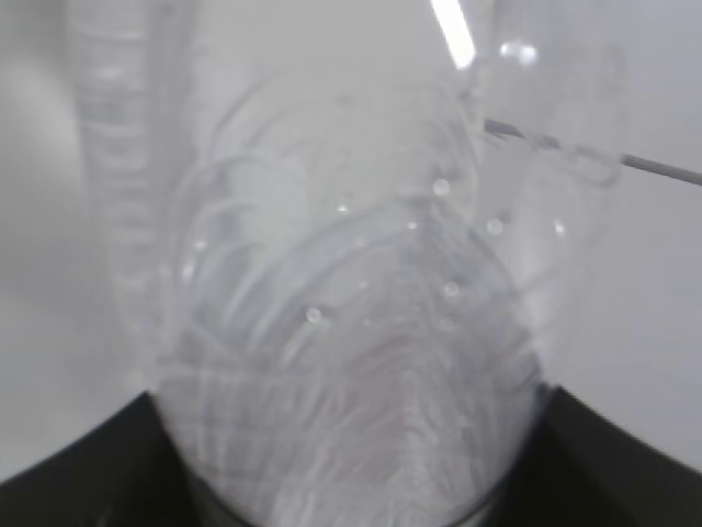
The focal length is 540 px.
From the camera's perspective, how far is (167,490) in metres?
0.069

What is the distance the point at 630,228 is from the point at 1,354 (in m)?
0.323

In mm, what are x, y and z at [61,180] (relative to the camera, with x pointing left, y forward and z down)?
(105, 196, -23)

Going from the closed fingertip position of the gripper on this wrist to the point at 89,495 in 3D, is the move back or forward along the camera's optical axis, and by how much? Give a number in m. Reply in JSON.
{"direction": "back", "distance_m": 0.059}

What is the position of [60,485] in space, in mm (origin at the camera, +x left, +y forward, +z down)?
(35, 64, 29)

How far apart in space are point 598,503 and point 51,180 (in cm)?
19.6

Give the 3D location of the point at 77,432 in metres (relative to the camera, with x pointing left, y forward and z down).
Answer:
(0.118, 0.232, 0.080)

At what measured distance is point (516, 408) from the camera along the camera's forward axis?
0.085m

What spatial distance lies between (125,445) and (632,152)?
33.8 cm

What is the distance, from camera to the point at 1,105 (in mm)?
174

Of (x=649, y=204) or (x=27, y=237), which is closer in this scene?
(x=27, y=237)

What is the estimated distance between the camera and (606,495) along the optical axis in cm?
6.1

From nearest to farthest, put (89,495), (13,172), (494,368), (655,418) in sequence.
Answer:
(89,495) < (494,368) < (13,172) < (655,418)

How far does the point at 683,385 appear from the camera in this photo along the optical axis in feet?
0.954

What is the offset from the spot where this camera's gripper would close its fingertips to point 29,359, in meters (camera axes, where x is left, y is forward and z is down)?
(0.118, 0.079, 0.017)

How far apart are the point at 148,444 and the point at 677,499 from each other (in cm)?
6.5

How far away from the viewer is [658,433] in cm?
28.4

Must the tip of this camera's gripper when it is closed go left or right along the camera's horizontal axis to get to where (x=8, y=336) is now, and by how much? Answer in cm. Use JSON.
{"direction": "left", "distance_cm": 12.0}

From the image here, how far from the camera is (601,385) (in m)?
0.301

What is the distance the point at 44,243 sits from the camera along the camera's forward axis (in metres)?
0.191

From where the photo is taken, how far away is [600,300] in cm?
31.7

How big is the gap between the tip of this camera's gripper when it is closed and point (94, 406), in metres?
0.165

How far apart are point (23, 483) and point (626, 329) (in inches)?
12.23

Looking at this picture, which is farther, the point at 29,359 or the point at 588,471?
the point at 29,359

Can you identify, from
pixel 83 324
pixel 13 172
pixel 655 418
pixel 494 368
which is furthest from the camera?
pixel 655 418

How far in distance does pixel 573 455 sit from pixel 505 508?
0.022m

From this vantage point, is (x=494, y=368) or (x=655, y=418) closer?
(x=494, y=368)
